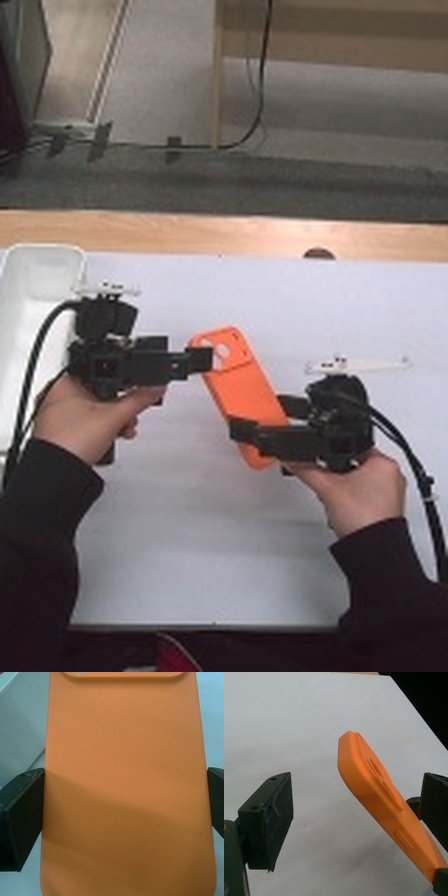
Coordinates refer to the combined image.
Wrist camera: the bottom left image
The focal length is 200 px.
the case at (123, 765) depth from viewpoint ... 3.5 inches
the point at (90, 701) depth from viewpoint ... 3.6 inches
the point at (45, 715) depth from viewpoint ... 10.7 inches
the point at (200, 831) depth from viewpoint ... 3.4 inches
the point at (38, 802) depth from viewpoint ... 3.3 inches
